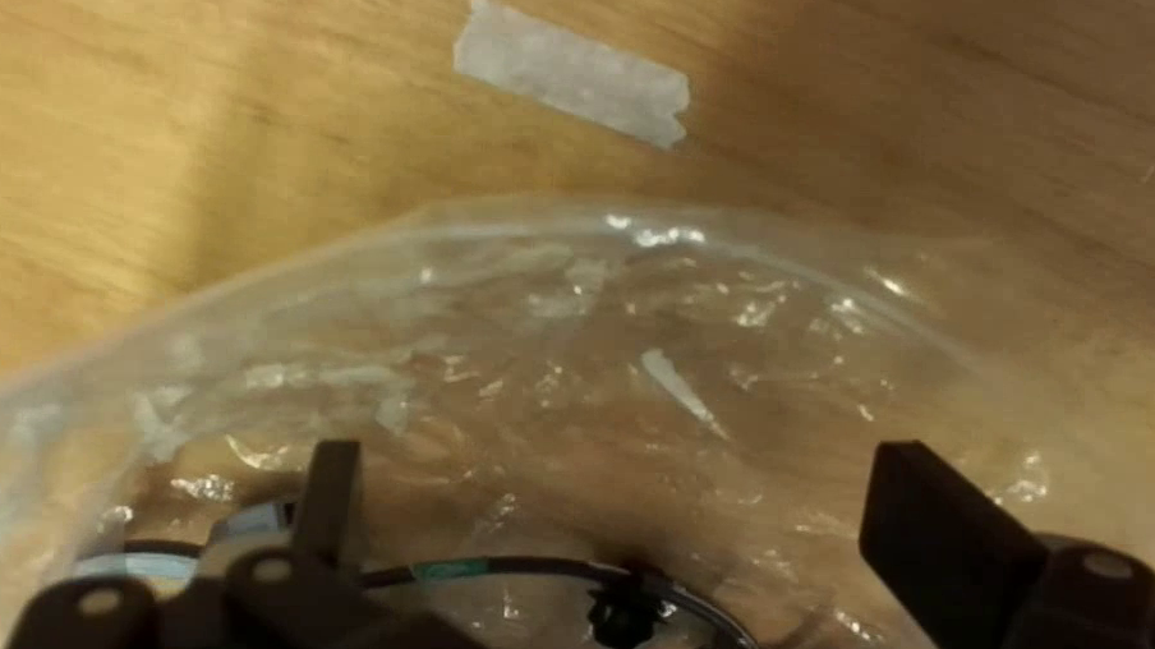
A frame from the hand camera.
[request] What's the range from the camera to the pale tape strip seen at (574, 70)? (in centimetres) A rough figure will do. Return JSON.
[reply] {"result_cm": 16}
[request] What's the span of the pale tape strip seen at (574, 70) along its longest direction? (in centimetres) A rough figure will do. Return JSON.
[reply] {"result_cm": 4}
